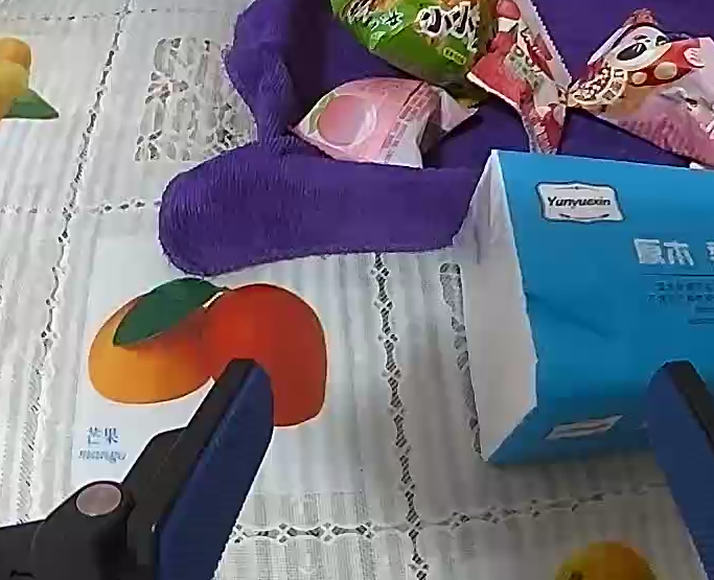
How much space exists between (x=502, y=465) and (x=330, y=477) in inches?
2.21

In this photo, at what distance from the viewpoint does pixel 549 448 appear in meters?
0.190

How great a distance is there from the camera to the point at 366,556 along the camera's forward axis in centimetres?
18.7

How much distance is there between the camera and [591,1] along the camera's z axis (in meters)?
0.336

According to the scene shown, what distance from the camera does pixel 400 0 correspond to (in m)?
0.230

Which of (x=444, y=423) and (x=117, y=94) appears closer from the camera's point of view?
(x=444, y=423)

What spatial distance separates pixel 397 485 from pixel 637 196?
12.1cm

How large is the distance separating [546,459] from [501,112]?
0.521 ft

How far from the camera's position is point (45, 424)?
194mm

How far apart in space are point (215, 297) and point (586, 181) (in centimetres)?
13.2

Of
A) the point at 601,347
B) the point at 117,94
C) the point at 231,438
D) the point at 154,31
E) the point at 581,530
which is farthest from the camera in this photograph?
the point at 154,31

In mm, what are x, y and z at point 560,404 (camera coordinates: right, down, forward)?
(53, 32, 164)

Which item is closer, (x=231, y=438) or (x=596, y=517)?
(x=231, y=438)

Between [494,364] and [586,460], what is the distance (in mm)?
52

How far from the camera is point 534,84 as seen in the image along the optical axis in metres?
0.241

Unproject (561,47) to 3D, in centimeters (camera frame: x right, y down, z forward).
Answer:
(10.8, -12.9, 31.3)

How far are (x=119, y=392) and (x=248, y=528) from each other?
6.0cm

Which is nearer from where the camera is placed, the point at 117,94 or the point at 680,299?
the point at 680,299

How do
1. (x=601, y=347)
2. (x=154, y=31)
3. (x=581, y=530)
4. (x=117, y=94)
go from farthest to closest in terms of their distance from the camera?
(x=154, y=31), (x=117, y=94), (x=581, y=530), (x=601, y=347)

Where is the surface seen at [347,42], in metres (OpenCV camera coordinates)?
(-0.007, -0.118, 0.294)

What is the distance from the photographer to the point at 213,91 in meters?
0.270

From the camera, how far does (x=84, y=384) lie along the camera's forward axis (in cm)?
20.3

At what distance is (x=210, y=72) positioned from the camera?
27.6cm
